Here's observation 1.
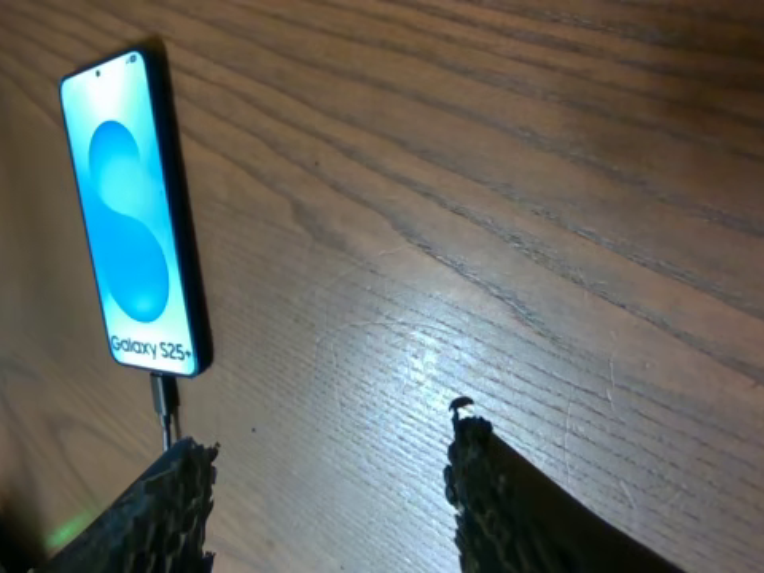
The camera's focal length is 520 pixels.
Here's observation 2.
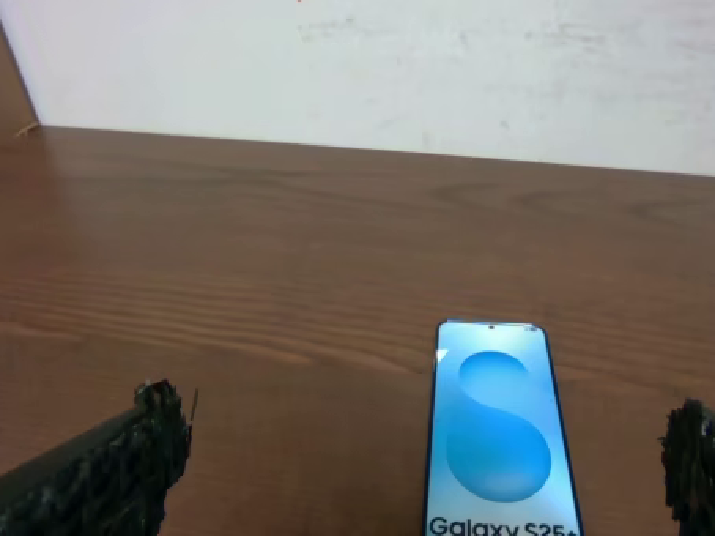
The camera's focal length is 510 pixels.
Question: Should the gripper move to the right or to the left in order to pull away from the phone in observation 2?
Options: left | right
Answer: left

